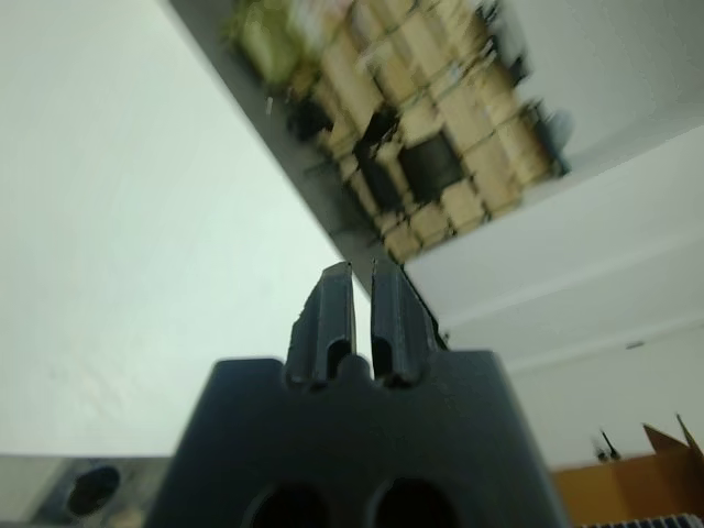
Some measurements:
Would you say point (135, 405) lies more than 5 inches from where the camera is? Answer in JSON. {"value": true}
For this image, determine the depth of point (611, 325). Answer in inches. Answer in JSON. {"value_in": 101.6}
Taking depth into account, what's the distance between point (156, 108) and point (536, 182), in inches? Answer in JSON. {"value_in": 122.8}
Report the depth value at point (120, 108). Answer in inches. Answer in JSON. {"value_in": 13.2}
